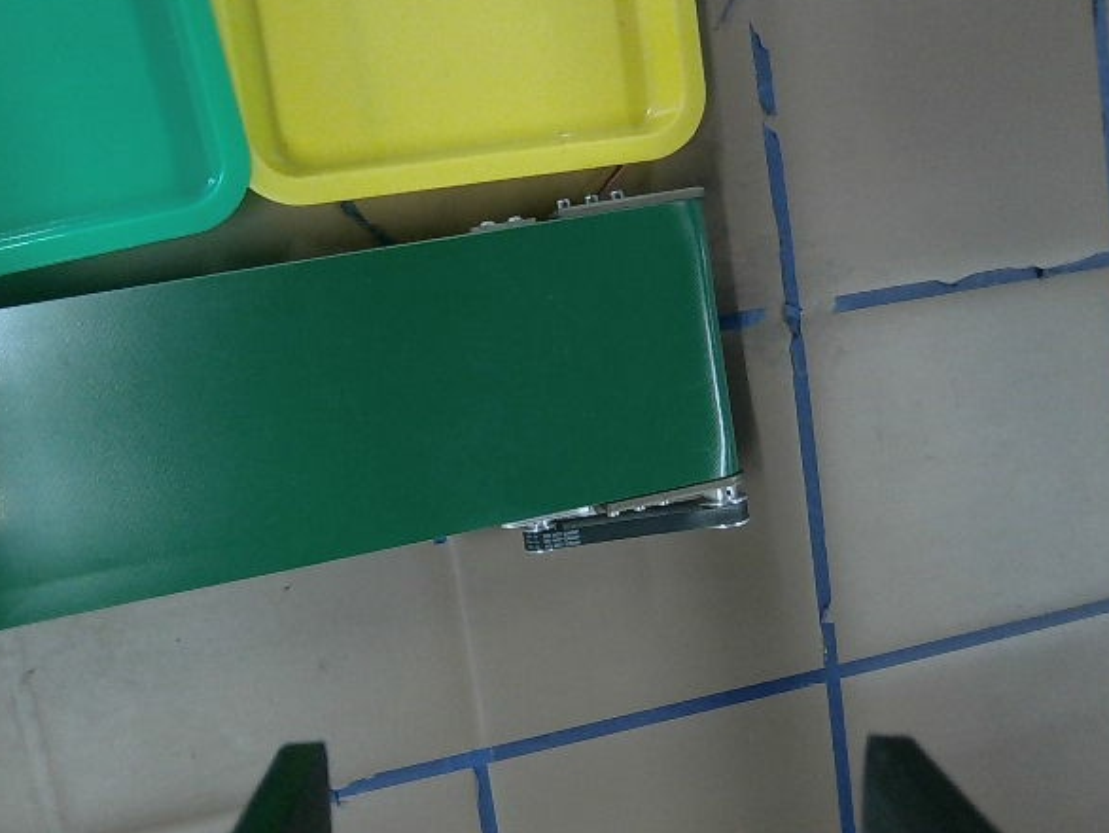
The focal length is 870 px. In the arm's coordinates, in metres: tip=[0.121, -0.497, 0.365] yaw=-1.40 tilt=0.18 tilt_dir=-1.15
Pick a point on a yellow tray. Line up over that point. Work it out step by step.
Yellow tray: pixel (373, 89)
Where the gripper would land: (453, 528)
Error right in the picture ≈ -0.035 m
Error up in the picture ≈ 0.239 m
Picture right, in the arm's axes = (cos(yaw), sin(yaw)) = (cos(-1.40), sin(-1.40)) = (0.170, -0.985)
Picture up, in the arm's axes = (-sin(yaw), cos(yaw)) = (0.985, 0.170)
Move = error right * picture right + error up * picture up = -0.035 * (0.170, -0.985) + 0.239 * (0.985, 0.170) = (0.229, 0.075) m
New position = tip + move = (0.121, -0.497) + (0.229, 0.075) = (0.350, -0.422) m
Length of the move = sqrt(0.229^2 + 0.075^2) = 0.241 m
Lined up before moving (within 0.02 m)? 0.241 >= 0.02, so no
